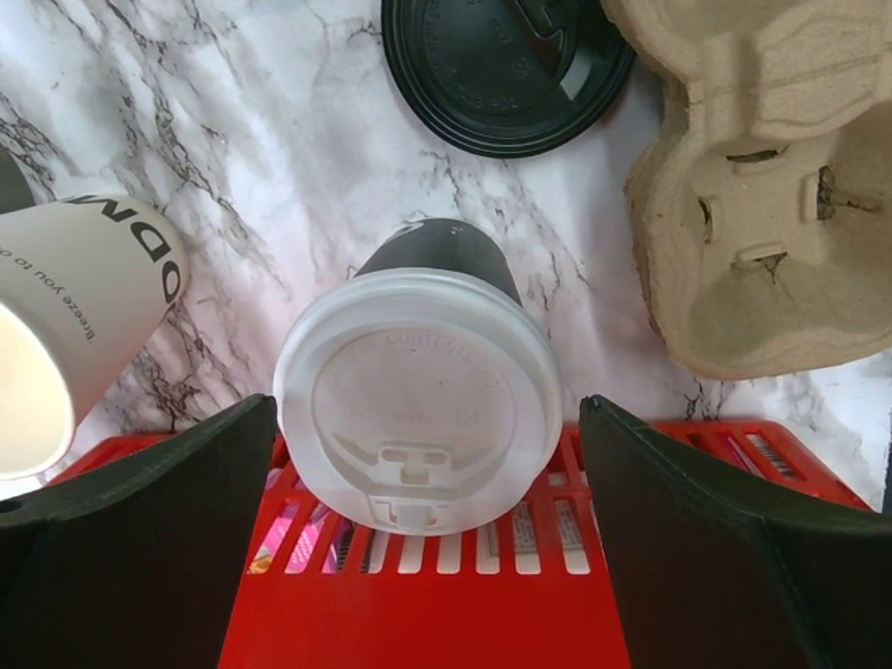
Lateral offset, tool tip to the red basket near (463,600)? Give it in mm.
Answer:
Right by 11 millimeters.
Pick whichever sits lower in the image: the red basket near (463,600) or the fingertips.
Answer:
The red basket near (463,600).
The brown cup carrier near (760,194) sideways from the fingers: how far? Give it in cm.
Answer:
Right by 12.9 centimeters.
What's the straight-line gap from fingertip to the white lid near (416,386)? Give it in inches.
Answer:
0.3 inches.
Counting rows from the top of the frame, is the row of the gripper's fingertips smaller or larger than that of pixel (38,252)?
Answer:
Larger.
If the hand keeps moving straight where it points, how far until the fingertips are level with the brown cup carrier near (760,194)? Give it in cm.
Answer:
10.0 centimeters.
